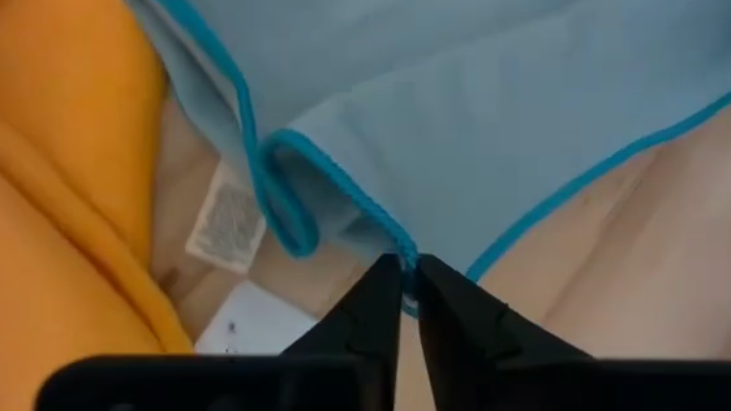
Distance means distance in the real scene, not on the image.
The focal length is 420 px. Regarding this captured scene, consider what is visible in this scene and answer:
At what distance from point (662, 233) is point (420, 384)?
0.165m

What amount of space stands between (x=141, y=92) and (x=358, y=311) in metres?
0.119

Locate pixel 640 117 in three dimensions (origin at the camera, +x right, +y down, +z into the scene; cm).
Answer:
(14.6, -4.7, 21.8)

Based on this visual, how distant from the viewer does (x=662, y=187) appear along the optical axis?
23.3 centimetres

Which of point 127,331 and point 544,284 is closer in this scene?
point 127,331

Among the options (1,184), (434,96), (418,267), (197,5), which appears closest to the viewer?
(418,267)

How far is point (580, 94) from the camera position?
7.99 inches

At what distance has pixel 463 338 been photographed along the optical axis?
0.070 m

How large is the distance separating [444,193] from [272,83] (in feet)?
0.280

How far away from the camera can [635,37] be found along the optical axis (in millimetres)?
209

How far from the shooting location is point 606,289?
22.4 centimetres

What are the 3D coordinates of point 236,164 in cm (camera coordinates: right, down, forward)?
(-4.9, -1.6, 16.1)

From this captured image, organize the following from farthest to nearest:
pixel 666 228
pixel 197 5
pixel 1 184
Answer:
1. pixel 666 228
2. pixel 197 5
3. pixel 1 184

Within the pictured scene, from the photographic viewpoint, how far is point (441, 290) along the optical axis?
0.274 feet

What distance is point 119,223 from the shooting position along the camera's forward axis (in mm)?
145

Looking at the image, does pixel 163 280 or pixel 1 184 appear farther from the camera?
pixel 163 280

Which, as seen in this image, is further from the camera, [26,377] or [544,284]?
[544,284]

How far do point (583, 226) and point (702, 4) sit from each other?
0.452ft

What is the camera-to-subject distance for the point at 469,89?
18.4 cm

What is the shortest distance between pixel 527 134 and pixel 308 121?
0.343 feet

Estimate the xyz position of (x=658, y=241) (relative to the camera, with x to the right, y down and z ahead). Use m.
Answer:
(0.167, 0.020, 0.234)

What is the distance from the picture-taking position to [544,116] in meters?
0.198

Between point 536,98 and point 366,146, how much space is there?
8.7 cm
